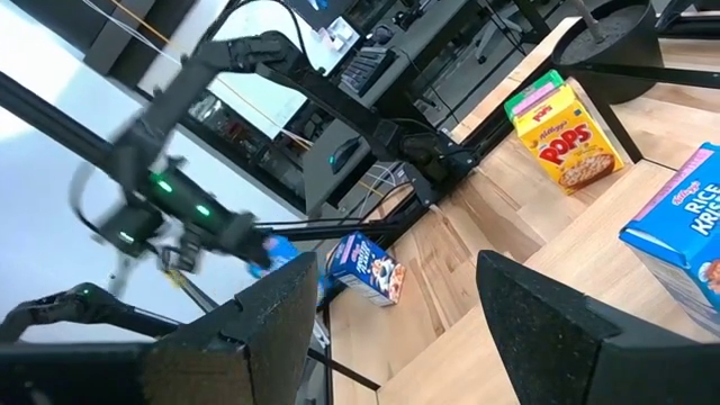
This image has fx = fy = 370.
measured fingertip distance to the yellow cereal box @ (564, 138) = 0.40 m
